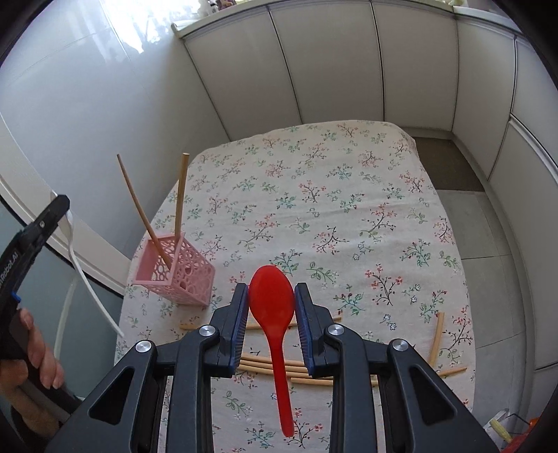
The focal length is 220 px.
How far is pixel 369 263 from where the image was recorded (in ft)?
0.919

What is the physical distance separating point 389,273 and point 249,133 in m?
1.011

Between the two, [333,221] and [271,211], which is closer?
[333,221]

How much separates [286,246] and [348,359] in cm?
27.7

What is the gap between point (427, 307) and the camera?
21.9 cm

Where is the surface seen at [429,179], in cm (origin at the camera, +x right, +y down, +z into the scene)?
(31.5, -11.3, 33.6)

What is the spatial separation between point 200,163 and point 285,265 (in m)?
0.421

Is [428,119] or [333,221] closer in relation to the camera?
[333,221]

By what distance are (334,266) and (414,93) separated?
947mm

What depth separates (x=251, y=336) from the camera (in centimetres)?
27.0

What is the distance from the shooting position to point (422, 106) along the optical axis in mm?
681

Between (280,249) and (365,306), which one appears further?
(280,249)

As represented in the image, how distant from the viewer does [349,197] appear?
36.0cm

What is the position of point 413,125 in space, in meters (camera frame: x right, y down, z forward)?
(0.694, -0.543, 0.781)

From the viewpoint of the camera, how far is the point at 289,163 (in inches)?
17.95

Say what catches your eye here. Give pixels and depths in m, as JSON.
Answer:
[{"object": "red spoon", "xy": [272, 306], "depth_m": 0.112}, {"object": "floral tablecloth", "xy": [313, 208], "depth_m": 0.369}, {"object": "pink basket", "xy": [177, 275], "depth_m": 0.252}]

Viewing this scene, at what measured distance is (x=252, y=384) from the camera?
0.231 metres

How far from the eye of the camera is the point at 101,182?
0.421 m
